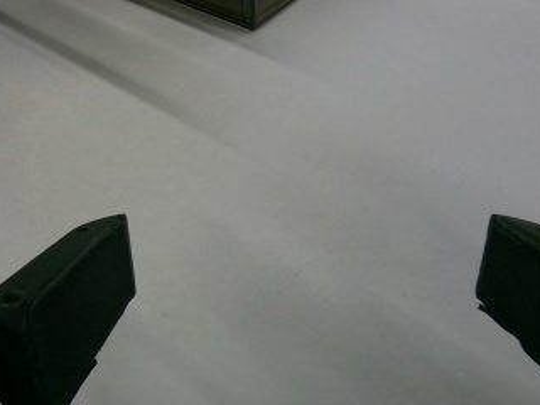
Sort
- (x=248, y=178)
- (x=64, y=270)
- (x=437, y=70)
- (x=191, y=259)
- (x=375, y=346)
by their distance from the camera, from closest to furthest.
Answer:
(x=64, y=270)
(x=375, y=346)
(x=191, y=259)
(x=248, y=178)
(x=437, y=70)

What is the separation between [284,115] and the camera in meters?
0.187

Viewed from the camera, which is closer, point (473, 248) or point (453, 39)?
point (473, 248)

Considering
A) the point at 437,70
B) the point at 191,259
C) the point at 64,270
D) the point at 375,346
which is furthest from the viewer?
the point at 437,70

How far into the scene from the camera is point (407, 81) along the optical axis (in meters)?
0.201

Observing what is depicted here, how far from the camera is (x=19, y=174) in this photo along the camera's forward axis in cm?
16.8

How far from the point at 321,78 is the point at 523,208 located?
117 mm

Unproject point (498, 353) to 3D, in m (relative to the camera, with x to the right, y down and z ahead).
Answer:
(0.075, 0.050, 0.119)

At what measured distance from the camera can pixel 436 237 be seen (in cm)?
14.5

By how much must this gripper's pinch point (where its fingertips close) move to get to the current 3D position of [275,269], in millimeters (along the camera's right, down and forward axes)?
(-7, 19, 26)

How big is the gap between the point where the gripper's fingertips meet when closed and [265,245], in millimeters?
36

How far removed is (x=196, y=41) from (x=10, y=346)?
8.26 inches

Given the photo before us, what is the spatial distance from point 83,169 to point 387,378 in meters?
0.152

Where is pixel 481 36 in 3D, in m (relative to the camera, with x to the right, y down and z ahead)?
(0.131, -0.103, 0.224)

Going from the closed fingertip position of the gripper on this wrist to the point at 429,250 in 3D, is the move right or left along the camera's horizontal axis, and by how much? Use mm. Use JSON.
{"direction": "right", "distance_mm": 53}

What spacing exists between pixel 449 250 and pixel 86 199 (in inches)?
5.96

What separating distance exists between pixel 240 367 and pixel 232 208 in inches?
2.47

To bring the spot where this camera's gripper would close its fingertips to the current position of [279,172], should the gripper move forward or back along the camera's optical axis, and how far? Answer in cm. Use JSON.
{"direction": "forward", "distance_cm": 5.3}

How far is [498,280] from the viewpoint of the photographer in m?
0.079

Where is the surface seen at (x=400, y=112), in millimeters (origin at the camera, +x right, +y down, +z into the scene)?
(67, -46, 187)

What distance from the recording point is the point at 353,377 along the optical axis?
0.116 meters

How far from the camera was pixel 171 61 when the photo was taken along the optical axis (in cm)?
21.6

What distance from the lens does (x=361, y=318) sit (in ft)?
0.418

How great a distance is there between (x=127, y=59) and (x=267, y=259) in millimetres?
156

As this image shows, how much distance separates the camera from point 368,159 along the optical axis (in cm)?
16.9

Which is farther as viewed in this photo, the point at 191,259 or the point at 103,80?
the point at 103,80

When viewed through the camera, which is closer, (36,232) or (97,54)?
(36,232)
